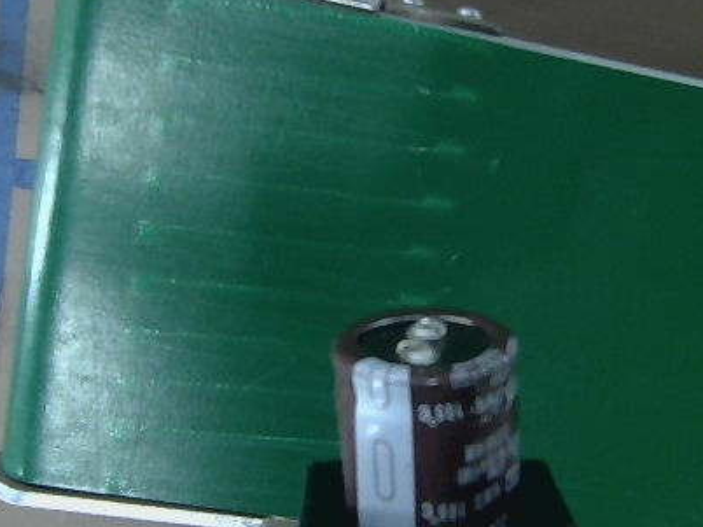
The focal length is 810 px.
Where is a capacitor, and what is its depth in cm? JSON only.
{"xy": [431, 447], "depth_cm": 13.0}
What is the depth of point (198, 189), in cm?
21.6
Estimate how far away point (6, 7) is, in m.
0.263
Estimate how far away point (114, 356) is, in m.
0.226
